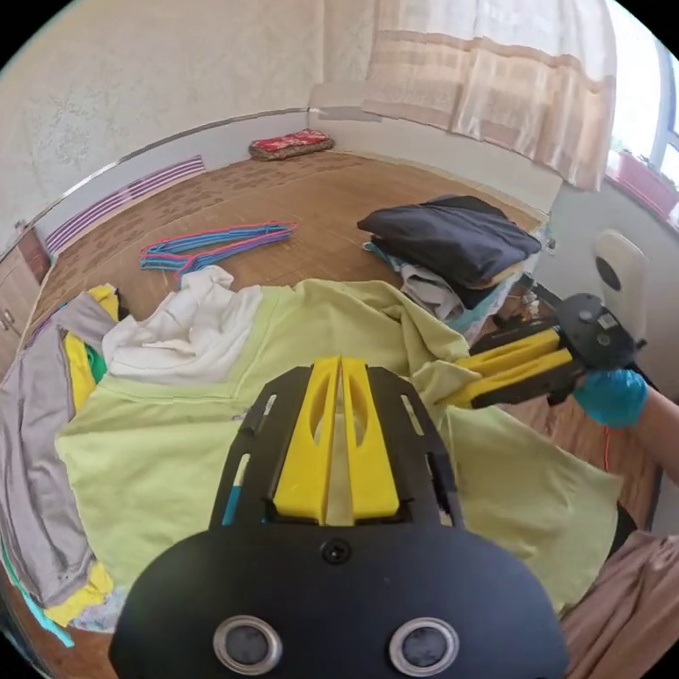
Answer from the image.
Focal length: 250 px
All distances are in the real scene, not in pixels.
Q1. how far the point at (401,443) from the point at (294,336)
Tell me briefly.
A1. Around 15.6 inches.

Q2. how far is it the point at (203,185) to the point at (286,312)
Answer in a sentence.
A2. They're about 66.1 inches apart.

Q3. How far into the scene is the point at (169,348), counting from the camera? Tell me briefly.
A3. Close to 15.7 inches.

Q4. what is distance of the point at (401,443) to the camera
Answer in a sentence.
A4. I'd estimate 3.0 inches.

Q5. how much farther is the point at (200,166) compared to the point at (203,185)
Tell me briefly.
A5. Just about 9.7 inches.

